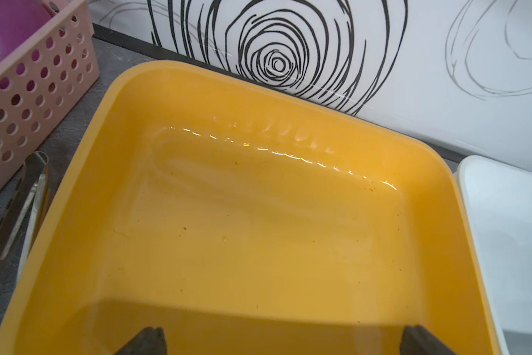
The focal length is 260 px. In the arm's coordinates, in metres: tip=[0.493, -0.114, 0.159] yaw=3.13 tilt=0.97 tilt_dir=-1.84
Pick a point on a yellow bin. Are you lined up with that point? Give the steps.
Yellow bin: at (252, 222)
Where the gripper would land if lowered vertically: (222, 331)
Gap right in the picture ≈ 0.021 m
Gap up in the picture ≈ 0.093 m
Picture right, in the arm's axes = (cos(yaw), sin(yaw)) = (cos(3.13), sin(3.13)) = (-1.000, 0.012)
Picture up, in the arm's axes = (-sin(yaw), cos(yaw)) = (-0.012, -1.000)
Move = gap right × picture right + gap up × picture up = 0.021 × (-1.000, 0.012) + 0.093 × (-0.012, -1.000) = (-0.022, -0.093) m
Goal = tip + move = (0.493, -0.114) + (-0.022, -0.093) = (0.471, -0.207) m
Distance to move = √((-0.022)² + (-0.093)²) = 0.096 m
Lined up (within 0.02 m)? 0.096 ≥ 0.02, so no
